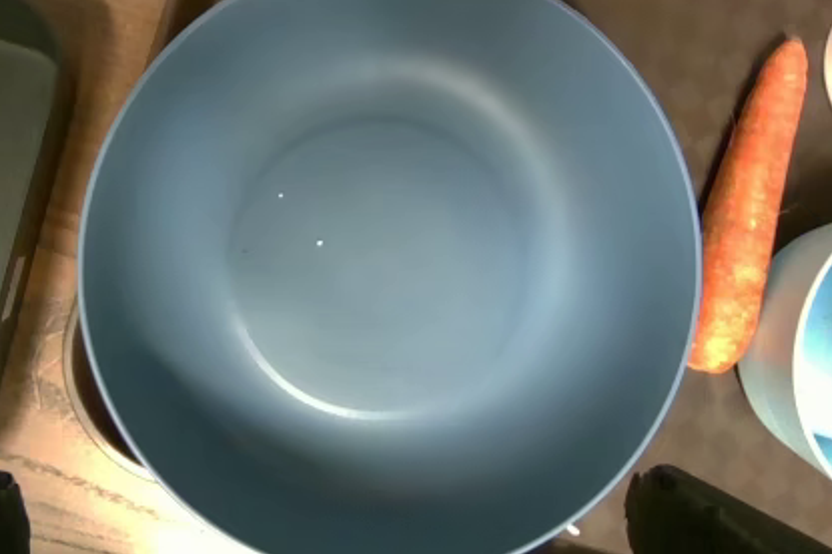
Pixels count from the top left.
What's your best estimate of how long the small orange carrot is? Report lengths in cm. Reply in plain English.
I'd put the small orange carrot at 12.8 cm.
